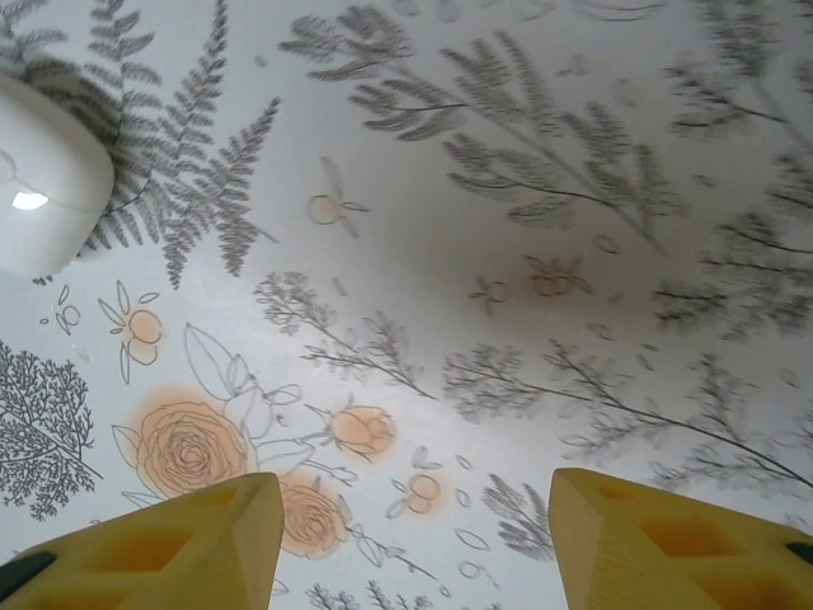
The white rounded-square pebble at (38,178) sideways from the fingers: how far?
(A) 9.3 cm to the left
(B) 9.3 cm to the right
A

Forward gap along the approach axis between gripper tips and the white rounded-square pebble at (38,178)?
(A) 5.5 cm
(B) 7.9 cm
A

